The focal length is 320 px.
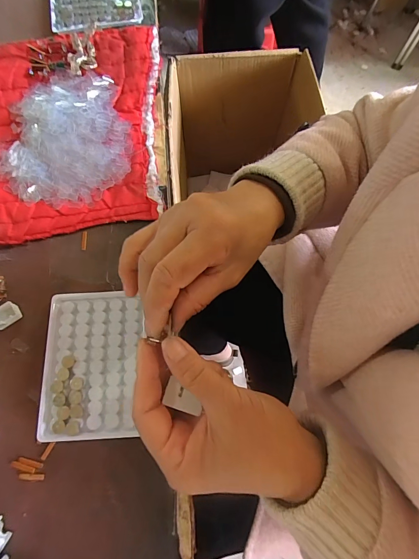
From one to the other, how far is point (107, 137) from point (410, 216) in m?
0.338

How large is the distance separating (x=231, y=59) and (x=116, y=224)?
0.611 meters

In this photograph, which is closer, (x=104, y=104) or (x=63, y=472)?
(x=63, y=472)

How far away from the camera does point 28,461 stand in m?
0.288

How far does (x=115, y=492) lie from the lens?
0.287m

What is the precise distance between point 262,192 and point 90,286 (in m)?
0.202

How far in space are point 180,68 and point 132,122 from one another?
0.461 metres

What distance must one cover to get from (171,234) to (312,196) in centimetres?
14.0

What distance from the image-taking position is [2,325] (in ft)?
1.040

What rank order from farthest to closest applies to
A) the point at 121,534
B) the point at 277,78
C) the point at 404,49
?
the point at 404,49 → the point at 277,78 → the point at 121,534

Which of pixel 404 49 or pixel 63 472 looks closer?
pixel 63 472

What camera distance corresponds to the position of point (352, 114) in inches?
12.83

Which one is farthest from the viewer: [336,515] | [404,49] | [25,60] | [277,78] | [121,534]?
[404,49]

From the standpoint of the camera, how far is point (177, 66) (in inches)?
28.51

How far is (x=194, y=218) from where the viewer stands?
19.6 cm

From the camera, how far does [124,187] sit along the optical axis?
36.2 centimetres

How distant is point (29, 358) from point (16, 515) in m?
0.127

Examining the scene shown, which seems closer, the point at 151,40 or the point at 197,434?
the point at 197,434

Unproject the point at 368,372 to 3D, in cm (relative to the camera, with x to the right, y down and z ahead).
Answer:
(11.4, 6.6, 23.8)

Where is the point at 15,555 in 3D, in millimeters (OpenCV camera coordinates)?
(-157, 220, 269)

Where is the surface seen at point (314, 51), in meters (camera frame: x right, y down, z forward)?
(0.350, -0.763, 1.029)

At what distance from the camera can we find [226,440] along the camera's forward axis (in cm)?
18.8

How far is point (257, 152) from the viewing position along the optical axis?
1.021 metres
